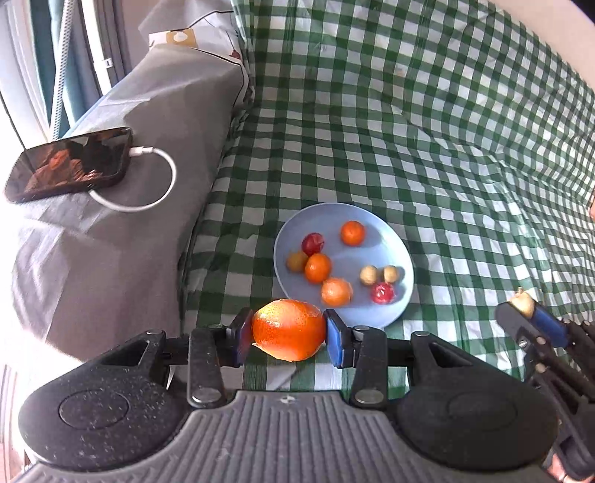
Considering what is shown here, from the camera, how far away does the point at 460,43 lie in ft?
1.40

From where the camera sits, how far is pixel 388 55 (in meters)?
0.49

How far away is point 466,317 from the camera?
1.174ft

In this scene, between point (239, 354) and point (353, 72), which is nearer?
point (239, 354)

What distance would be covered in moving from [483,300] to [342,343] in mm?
414

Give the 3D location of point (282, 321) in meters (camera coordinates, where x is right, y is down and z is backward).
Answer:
(-0.003, 0.034, -0.122)

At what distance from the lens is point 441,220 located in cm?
45.9

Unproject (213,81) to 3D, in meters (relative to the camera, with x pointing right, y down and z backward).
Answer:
(-0.115, -0.249, -0.350)

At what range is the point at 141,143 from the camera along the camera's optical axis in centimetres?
24.8

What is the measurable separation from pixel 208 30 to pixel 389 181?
49.7 centimetres

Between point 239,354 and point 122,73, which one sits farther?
point 122,73

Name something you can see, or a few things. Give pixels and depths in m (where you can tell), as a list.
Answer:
- green-and-white checked cloth (428, 148): 0.562 m
- white charging cable (174, 173)
- grey covered block (122, 193): 0.220 m
- smartphone (71, 163): 0.199 m
- light blue plate (400, 256): 0.383 m

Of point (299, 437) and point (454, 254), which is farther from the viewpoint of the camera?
point (454, 254)

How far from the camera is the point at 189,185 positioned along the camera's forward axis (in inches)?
12.33

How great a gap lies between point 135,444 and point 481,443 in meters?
0.07

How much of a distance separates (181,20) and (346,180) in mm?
535

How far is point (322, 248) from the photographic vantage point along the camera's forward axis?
1.267ft

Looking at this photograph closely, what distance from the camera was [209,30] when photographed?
43.4 centimetres
